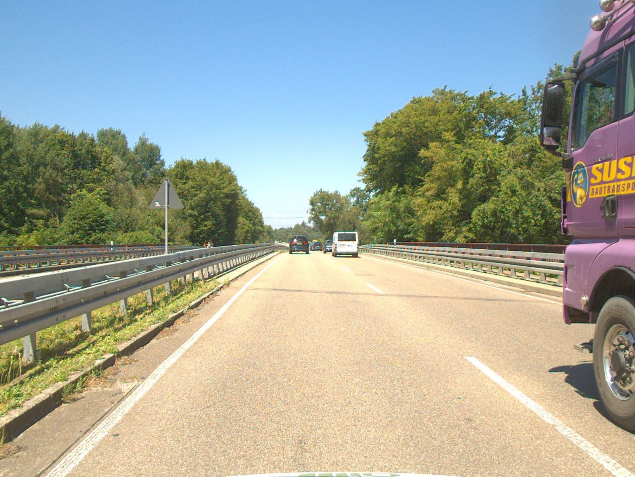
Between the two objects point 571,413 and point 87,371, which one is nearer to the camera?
point 571,413

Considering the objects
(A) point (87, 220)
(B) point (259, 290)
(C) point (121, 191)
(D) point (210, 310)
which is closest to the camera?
(D) point (210, 310)

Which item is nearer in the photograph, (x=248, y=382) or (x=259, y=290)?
(x=248, y=382)

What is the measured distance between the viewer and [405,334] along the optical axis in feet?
30.6

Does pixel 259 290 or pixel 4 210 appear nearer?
pixel 259 290

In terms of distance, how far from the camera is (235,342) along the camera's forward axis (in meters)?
8.72

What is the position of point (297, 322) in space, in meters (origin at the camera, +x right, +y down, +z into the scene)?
(-0.34, 1.32, 10.64)

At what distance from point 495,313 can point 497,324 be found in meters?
1.40

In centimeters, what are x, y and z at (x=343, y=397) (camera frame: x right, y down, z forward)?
(24, 138, 585)

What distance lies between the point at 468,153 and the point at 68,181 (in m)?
51.6

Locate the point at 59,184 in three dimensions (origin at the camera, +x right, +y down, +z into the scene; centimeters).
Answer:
(-3154, -632, 7813)

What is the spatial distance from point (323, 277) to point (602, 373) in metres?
14.5

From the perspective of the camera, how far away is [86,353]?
7363 mm

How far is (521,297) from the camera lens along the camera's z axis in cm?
1417

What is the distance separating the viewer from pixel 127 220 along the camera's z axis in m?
74.6

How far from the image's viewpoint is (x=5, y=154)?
7425 centimetres

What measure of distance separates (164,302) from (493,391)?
7.99m

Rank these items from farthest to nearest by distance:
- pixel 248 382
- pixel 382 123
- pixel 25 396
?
pixel 382 123
pixel 248 382
pixel 25 396

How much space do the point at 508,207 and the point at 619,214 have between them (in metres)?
40.6

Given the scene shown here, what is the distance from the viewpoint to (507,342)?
28.5 feet

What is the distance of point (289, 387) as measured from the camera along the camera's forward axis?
6206 millimetres

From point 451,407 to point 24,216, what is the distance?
81298mm

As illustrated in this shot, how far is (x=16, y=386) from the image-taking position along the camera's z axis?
5.36m
